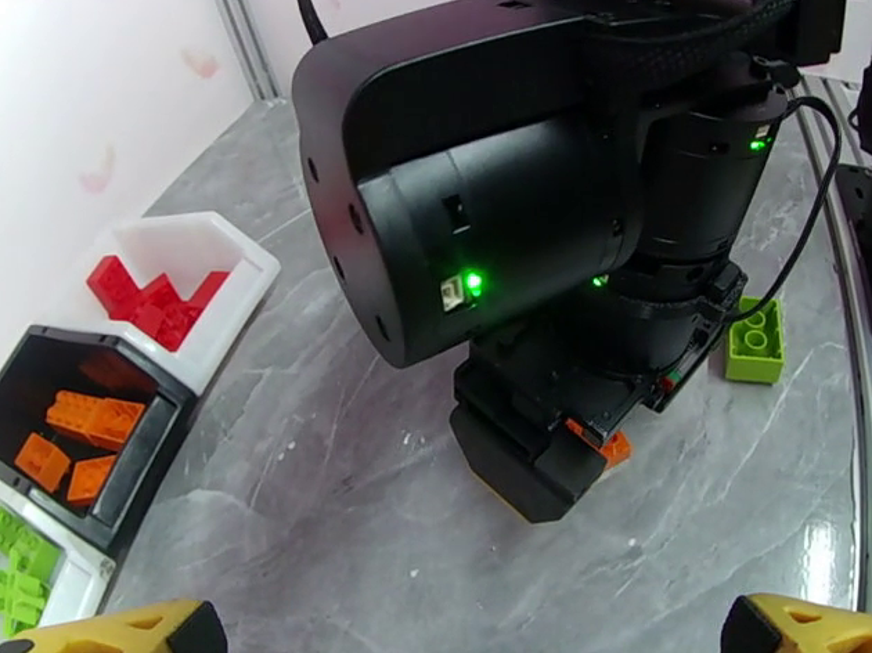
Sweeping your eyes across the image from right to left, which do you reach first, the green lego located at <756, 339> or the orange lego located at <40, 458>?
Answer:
the green lego
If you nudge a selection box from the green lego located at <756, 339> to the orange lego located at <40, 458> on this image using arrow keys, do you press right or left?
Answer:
left
